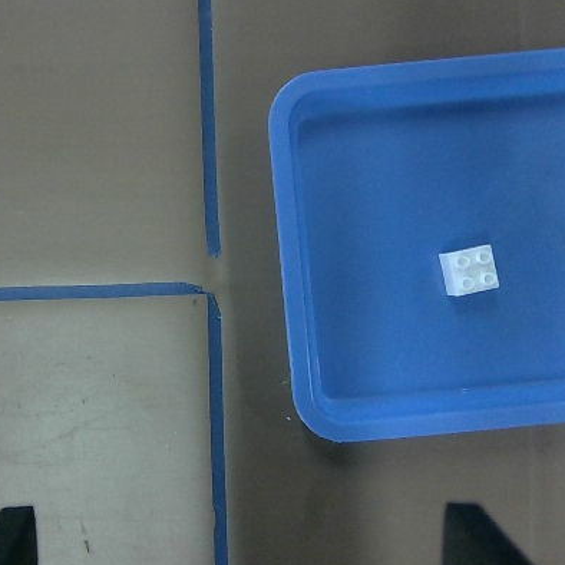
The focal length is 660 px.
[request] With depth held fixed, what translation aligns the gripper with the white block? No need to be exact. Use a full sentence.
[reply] Aiming the tool tip at the white block without moving forward requires 188 mm right and 22 mm up.
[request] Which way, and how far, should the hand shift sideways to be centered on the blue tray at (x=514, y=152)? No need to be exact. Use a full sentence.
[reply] The side offset from the fingertips to the blue tray works out to 229 mm right.
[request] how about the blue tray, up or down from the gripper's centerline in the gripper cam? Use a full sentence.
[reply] Going by the hand-eye camera, the hand must shift toward the blue tray up.
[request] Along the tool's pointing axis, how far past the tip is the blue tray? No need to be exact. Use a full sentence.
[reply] The forward offset of the blue tray from the gripper's fingertips along the tool axis is 360 mm.
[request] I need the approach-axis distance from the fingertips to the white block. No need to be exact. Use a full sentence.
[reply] Moving straight along its axis, the tool tip reaches the level of the white block after 331 mm.
